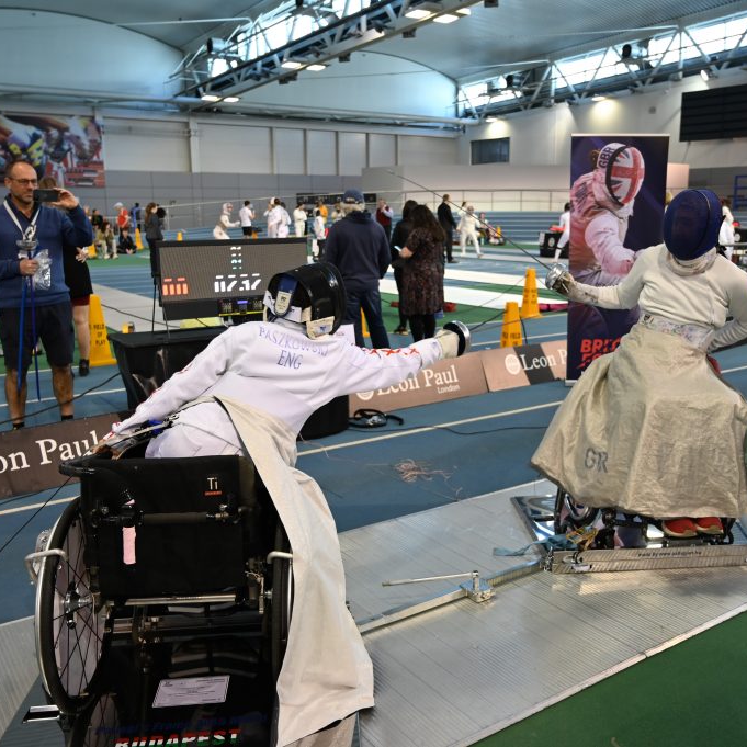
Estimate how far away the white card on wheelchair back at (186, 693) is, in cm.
235.9
